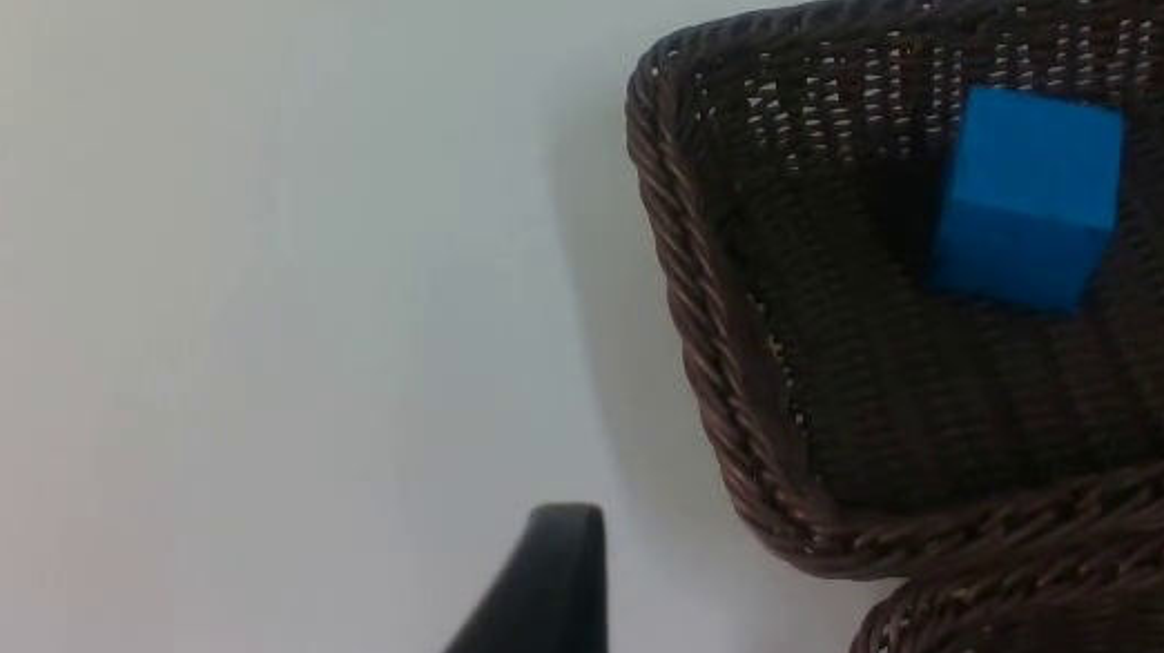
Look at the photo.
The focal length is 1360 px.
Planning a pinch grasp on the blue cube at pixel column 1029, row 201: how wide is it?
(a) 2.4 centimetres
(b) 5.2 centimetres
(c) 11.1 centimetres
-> (b) 5.2 centimetres
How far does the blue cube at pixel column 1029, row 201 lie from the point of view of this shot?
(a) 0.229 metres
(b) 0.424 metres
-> (b) 0.424 metres
